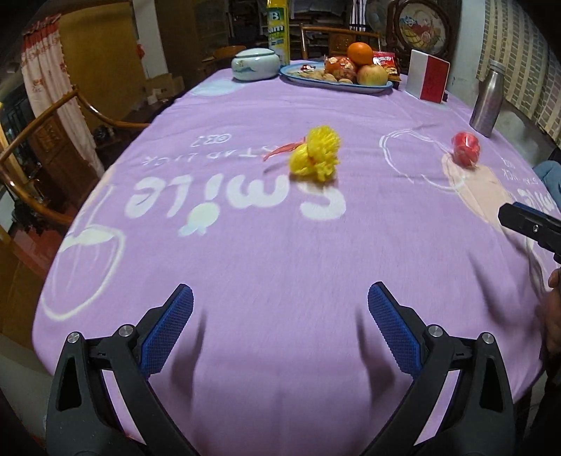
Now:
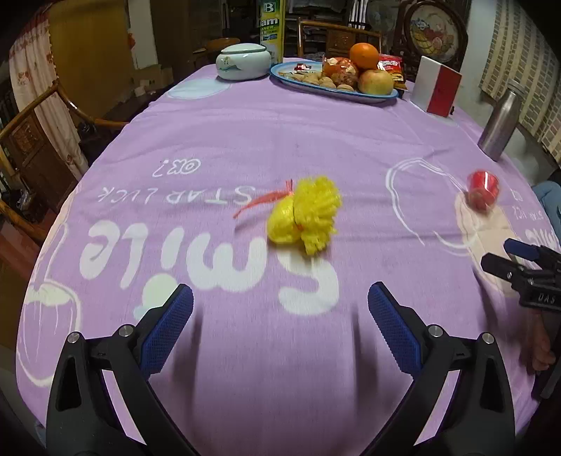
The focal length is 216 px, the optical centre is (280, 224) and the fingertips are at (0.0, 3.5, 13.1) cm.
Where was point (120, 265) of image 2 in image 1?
[167, 203]
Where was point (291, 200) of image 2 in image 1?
[305, 144]
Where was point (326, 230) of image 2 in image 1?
[332, 162]
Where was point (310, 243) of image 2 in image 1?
[321, 169]
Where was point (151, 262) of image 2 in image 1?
[195, 197]
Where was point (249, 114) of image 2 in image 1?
[266, 104]
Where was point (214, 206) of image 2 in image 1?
[246, 158]
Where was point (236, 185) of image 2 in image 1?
[263, 145]
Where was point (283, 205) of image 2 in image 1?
[299, 148]
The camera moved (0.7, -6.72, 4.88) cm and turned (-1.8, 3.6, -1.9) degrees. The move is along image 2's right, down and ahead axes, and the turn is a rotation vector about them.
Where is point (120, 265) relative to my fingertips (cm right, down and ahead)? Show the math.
In image 1: (167, 203)
Lens distortion: too large to triangulate
Depth by eye ≈ 14.2 cm
Right of the camera ≈ -13.4 cm
Down from the camera ≈ 3.4 cm
Offset = (right, down, depth) - fingertips = (-13.4, 3.4, 14.2) - (0.0, 3.5, 13.1) = (-13.4, -0.1, 1.1) cm
Between the fingers? no
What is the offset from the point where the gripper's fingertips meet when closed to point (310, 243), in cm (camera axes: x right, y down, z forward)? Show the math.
In image 1: (321, 169)
Lens distortion: small
Without the rotation = (321, 169) rotated by (1.8, -3.6, 1.9) degrees = (309, 163)
Shift in y = 163 - 243 = -80 px
Pixels from centre = 163 - 224 = -61 px
Depth = (focal length × move down - pixels from centre × move ahead) / shift = (216 × (-6.72) - (-61) × 4.88) / (-80) = (-1451.52 - (-297.68)) / (-80) = -1153.84 / (-80) = 14.4 cm
Right of the camera = (x - centre x) × depth / focal length = (310 - 280) × 14.4 / 216 = 2.0 cm
Down from the camera = (y - centre y) × depth / focal length = (243 - 224) × 14.4 / 216 = 1.3 cm
Offset = (right, down, depth) - fingertips = (2.0, 1.3, 14.4) - (0.0, 3.5, 13.1) = (2.0, -2.2, 1.3) cm
Between the fingers? no
